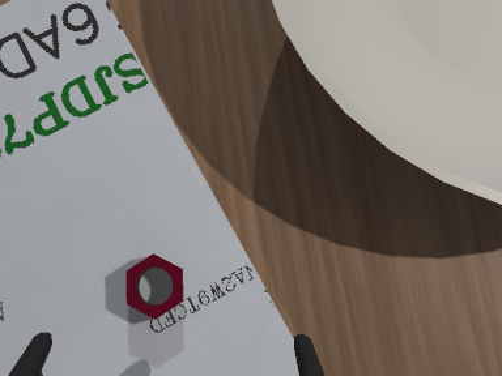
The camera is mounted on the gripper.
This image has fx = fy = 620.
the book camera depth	19.3 cm
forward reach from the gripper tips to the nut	3.8 cm
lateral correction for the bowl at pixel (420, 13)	right
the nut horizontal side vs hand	left
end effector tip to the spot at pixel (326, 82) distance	7.7 cm
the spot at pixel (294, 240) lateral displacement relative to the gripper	right: 3.5 cm
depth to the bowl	21.6 cm
